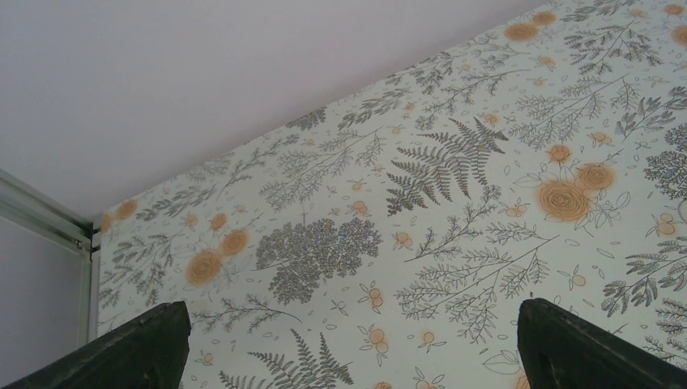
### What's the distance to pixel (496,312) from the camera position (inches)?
Estimated at 11.2 inches.

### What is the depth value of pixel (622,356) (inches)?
I'd say 2.4 inches.

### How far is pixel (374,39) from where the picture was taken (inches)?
Pixel (374,39) sits about 17.5 inches away.

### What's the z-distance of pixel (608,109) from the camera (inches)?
Somewhere near 14.5 inches.

